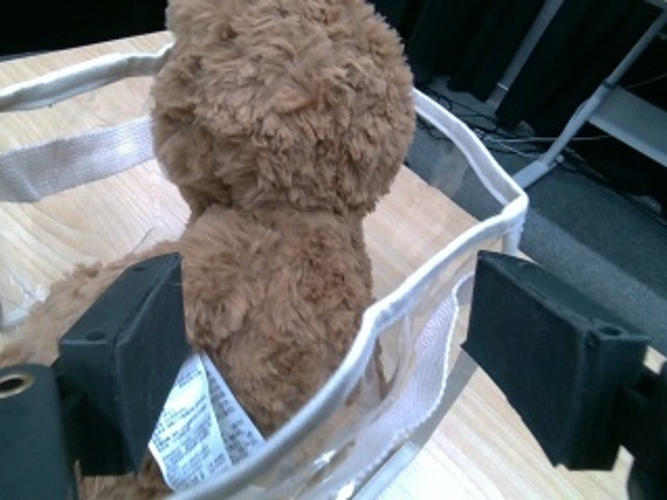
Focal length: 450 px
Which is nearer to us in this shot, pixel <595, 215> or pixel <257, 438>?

pixel <257, 438>

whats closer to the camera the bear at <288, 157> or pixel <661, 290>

the bear at <288, 157>

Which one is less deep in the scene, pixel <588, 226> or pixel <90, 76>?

pixel <90, 76>

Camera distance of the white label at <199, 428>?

about 0.173m

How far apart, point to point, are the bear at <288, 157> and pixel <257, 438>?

about 0.116m

